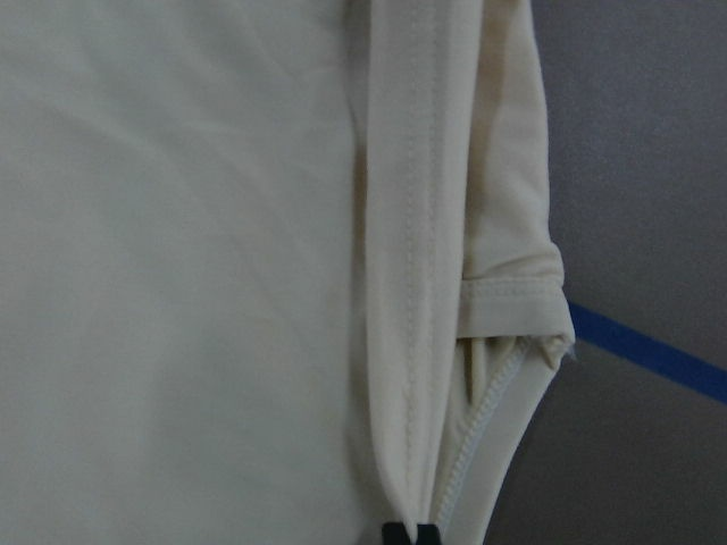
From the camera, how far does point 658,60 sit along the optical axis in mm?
183

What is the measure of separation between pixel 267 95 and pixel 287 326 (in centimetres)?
7.7

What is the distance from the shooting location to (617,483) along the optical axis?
165 mm

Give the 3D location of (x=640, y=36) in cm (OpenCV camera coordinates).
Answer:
(9.6, -8.2, 18.4)

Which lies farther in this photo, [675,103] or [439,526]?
[675,103]

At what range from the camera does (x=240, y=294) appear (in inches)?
6.56

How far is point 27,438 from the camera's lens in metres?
0.159

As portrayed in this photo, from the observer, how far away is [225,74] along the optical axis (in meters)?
0.177

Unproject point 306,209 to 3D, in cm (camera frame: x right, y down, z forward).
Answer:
(-1.9, -2.0, 16.9)

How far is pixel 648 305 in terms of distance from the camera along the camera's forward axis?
172 millimetres

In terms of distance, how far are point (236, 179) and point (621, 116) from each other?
0.132 meters

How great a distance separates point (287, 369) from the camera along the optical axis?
0.536 feet

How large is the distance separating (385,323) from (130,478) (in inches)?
3.59

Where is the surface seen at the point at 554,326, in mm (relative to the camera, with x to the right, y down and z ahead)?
(57, 17, 159)

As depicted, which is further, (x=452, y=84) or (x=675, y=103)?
(x=675, y=103)

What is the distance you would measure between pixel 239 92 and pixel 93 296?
0.266ft

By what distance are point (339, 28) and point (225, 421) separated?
0.135m

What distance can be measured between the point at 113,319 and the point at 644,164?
182 mm

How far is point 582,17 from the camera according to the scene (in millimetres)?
184

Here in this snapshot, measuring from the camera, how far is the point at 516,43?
0.570 feet
